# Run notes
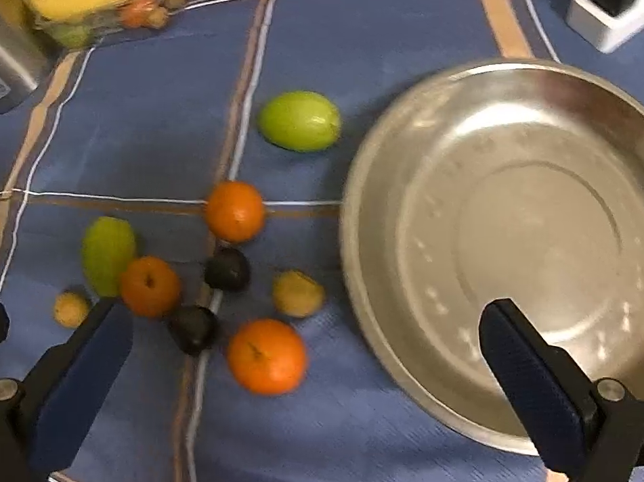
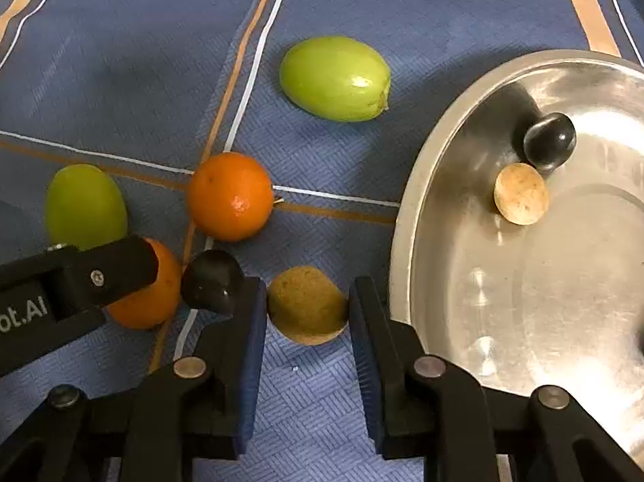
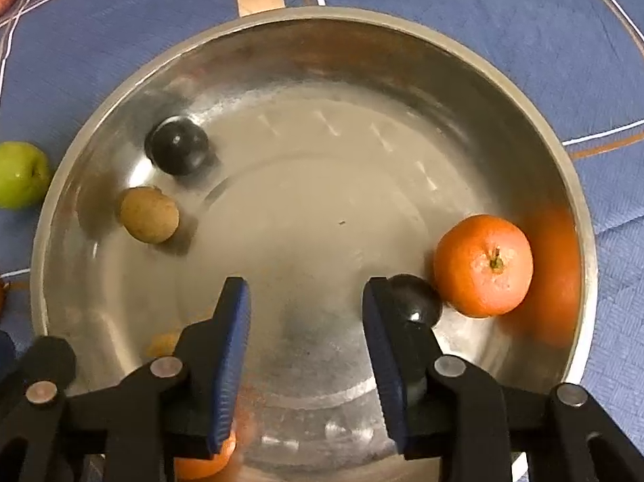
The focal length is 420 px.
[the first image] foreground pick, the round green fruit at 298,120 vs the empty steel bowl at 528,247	empty steel bowl
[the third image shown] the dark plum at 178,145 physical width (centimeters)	2.8
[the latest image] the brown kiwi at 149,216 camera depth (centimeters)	16.8
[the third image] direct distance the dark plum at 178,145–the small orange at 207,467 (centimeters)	13.5
